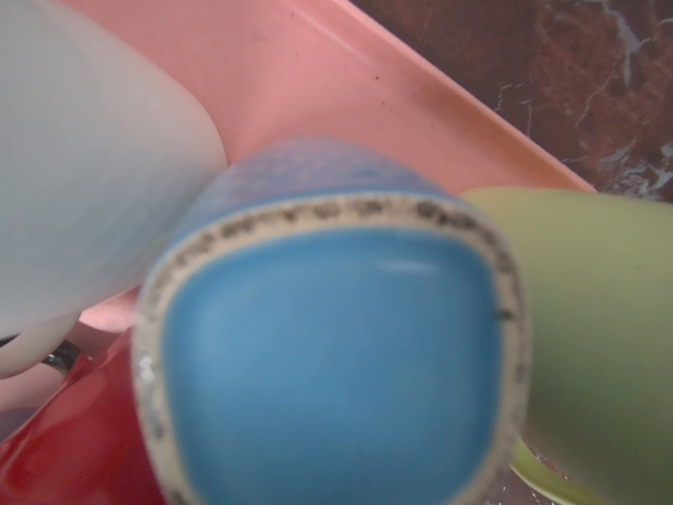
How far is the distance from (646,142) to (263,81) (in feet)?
0.628

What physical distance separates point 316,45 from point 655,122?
17.2cm

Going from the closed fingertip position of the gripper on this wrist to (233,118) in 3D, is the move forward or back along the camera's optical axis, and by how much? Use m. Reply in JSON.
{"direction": "forward", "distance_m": 0.029}

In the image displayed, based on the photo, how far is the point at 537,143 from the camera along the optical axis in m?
0.144

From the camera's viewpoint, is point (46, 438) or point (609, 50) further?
point (609, 50)

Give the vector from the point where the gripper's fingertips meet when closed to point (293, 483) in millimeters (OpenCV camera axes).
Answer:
(-2, -16, -48)

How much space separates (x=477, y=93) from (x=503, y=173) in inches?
1.47

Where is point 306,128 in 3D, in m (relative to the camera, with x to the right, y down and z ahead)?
(-0.014, -0.052, 0.127)

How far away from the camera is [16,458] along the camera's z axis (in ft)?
0.221

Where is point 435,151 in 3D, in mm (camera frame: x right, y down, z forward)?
(46, -44, 136)

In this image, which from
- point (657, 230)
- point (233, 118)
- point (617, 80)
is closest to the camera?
point (657, 230)

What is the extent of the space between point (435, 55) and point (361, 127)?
0.146 feet

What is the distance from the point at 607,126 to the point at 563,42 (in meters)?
0.045

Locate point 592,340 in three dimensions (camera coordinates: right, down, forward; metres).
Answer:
(0.054, 0.017, 0.062)

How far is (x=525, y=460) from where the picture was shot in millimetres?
129

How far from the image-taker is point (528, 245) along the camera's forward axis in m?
0.086

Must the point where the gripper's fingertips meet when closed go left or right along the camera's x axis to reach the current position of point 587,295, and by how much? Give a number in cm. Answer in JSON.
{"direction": "right", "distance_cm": 6.1}

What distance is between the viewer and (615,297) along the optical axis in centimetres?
6.3

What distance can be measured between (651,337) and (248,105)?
0.139m

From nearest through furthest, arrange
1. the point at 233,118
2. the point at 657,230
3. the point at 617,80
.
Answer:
the point at 657,230 < the point at 233,118 < the point at 617,80

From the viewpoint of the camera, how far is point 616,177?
15.3cm

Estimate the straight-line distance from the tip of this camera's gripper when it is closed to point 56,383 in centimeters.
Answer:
14.3

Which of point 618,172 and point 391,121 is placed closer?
point 391,121

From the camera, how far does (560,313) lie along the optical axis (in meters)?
0.069

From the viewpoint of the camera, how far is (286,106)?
124 mm

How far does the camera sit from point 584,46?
13.7cm
